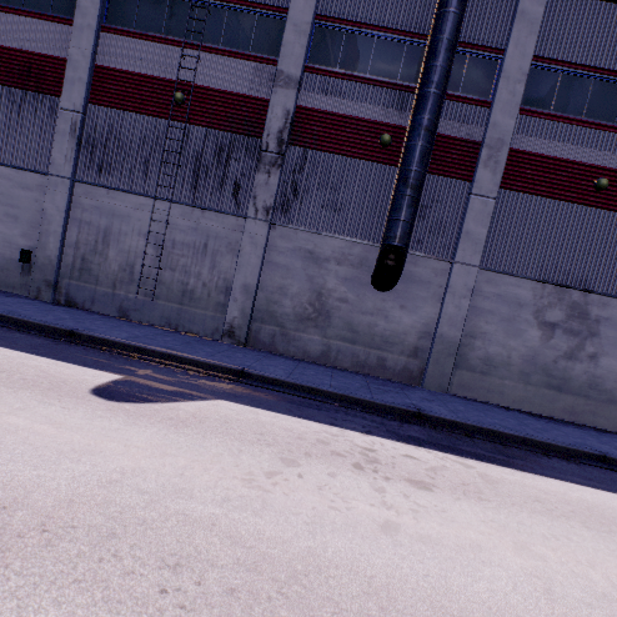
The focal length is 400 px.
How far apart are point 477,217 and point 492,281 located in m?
2.43

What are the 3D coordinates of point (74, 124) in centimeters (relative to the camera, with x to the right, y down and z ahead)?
(-903, -703, 1619)

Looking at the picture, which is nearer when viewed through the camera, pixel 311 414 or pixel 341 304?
pixel 311 414

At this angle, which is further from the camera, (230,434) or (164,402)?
(164,402)

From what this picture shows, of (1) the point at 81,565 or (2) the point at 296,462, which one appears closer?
(1) the point at 81,565

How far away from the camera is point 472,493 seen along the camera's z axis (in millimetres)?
6381

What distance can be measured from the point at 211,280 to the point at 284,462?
36.2 feet

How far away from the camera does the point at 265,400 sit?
31.0 ft

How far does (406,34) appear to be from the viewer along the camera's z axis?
1542cm

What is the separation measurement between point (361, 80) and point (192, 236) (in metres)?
8.62

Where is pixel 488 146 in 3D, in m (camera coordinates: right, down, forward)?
(6.57, -5.81, 14.93)

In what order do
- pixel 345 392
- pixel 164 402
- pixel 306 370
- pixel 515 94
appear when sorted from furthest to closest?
1. pixel 515 94
2. pixel 306 370
3. pixel 345 392
4. pixel 164 402

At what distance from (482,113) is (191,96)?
35.5 ft

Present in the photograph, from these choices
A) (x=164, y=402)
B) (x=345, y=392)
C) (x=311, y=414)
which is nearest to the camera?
(x=164, y=402)

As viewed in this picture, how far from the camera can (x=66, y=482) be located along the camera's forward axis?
428cm

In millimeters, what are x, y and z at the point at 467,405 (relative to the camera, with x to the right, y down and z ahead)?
(5482, 3370, 13440)

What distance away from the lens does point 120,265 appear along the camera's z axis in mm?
16232

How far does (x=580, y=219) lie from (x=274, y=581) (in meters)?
16.4

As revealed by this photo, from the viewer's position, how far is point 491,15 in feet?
49.8

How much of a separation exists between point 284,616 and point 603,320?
16335 mm

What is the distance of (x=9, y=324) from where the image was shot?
11407mm

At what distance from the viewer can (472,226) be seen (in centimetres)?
1495

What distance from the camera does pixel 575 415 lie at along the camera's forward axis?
48.5 ft
